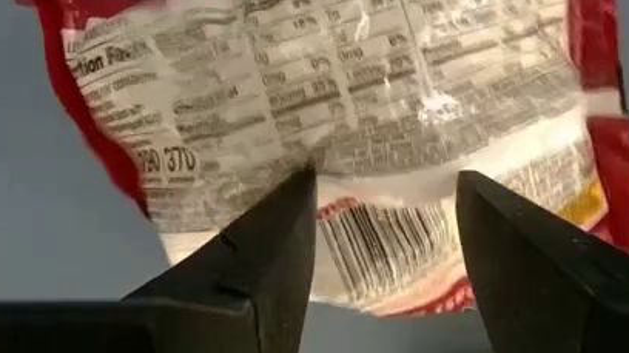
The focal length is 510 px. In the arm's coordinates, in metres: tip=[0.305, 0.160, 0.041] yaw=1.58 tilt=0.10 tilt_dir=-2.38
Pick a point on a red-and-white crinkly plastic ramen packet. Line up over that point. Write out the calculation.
Red-and-white crinkly plastic ramen packet: at (353, 100)
Spot straight below the gripper: (397, 199)
Gap right in the picture ≈ -0.009 m
Gap up in the picture ≈ 0.022 m
Picture right, in the arm's axes = (cos(yaw), sin(yaw)) = (cos(1.58), sin(1.58)) = (-0.009, 1.000)
Picture up, in the arm's axes = (-sin(yaw), cos(yaw)) = (-1.000, -0.009)
Move = gap right × picture right + gap up × picture up = -0.009 × (-0.009, 1.000) + 0.022 × (-1.000, -0.009) = (-0.022, -0.009) m
New position = tip + move = (0.305, 0.160) + (-0.022, -0.009) = (0.283, 0.151) m
Length of the move = √((-0.022)² + (-0.009)²) = 0.024 m
Lined up already (within 0.02 m)? 0.024 ≥ 0.02, so no
